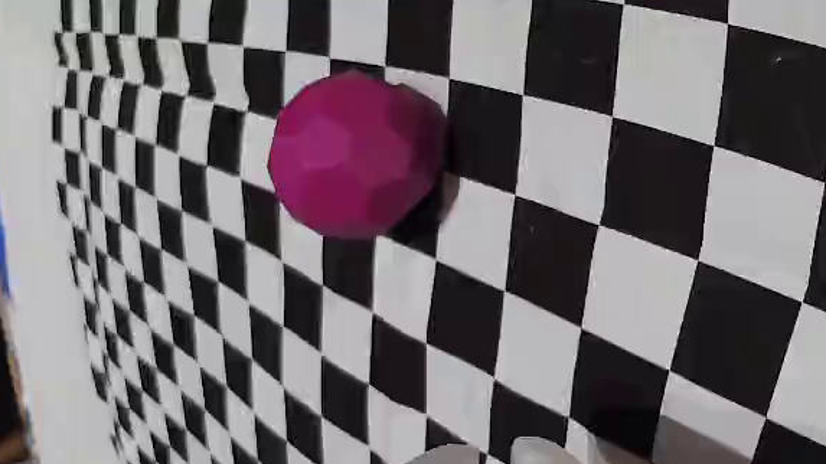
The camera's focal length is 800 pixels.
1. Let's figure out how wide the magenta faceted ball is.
About 1.3 inches.
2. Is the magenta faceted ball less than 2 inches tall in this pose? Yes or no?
Yes.
